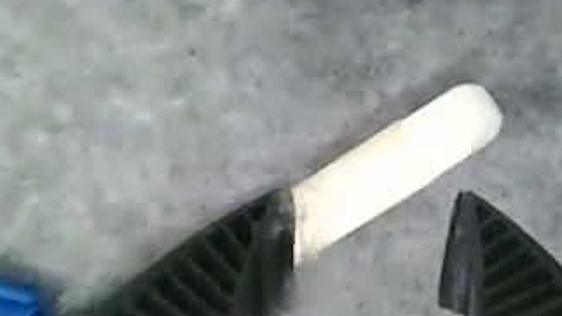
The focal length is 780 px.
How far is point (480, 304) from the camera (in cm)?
10.5
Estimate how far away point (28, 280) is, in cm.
16.1
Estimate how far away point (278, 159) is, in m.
0.147
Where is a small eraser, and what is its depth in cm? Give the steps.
Location: (424, 144)
Edges: (368, 138), (406, 197)
Size in pixels = sqrt((406 - 368)^2 + (197 - 138)^2) = 70 px
Physical size ≈ 1.3 cm
Distance from the camera = focal length * physical size / size in pixels = 780 * 1.3 / 70 = 14.5 cm
